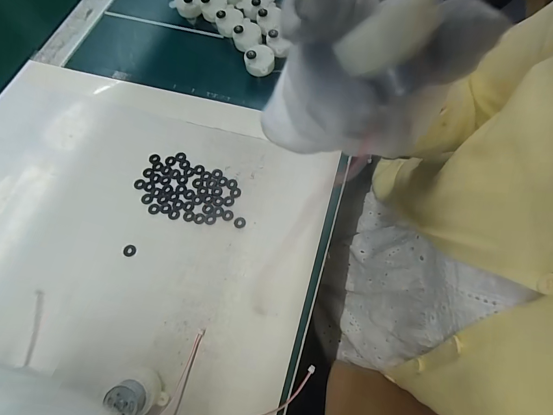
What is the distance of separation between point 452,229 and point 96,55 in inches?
16.75

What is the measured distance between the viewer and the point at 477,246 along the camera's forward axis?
0.676 feet

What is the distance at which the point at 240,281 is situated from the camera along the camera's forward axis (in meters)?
0.26

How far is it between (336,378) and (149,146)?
1.093ft

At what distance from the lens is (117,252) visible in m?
0.28

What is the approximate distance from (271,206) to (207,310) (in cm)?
10.5

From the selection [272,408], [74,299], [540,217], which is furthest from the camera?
[74,299]

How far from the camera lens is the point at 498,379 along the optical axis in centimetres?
18.9

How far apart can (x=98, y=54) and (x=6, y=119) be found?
12.2cm

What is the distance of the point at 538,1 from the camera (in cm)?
144.1

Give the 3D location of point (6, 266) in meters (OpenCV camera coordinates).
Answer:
(-0.236, 0.053, 0.276)

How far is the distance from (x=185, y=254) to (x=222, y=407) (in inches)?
4.92

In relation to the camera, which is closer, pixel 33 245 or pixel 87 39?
pixel 33 245

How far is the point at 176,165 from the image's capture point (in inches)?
12.20

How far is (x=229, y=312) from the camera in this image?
25.0 centimetres

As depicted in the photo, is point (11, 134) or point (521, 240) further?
point (11, 134)

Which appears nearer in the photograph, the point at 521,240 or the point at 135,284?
the point at 521,240

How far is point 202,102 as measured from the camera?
0.34m

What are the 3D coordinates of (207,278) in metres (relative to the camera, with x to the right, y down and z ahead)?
(-0.059, 0.062, 0.264)

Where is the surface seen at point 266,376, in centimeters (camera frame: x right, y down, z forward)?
(-0.7, 13.1, 23.1)

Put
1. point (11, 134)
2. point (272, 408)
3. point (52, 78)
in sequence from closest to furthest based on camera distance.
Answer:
point (272, 408)
point (11, 134)
point (52, 78)

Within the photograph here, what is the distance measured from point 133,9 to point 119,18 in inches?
0.81

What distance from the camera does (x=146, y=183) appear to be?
0.30 meters
